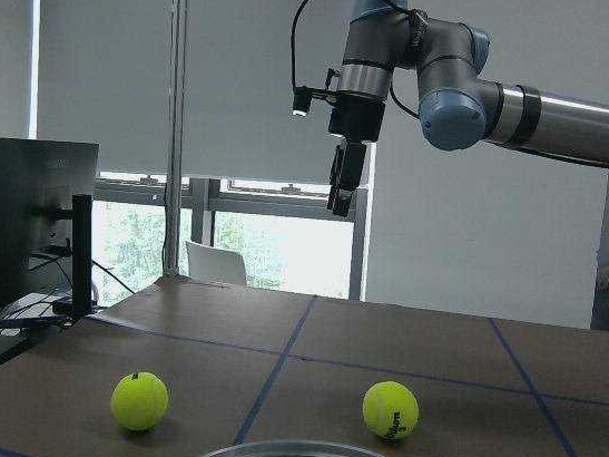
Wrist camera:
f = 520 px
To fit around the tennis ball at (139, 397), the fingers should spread 0.07 m.
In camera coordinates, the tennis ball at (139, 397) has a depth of 0.62 m.
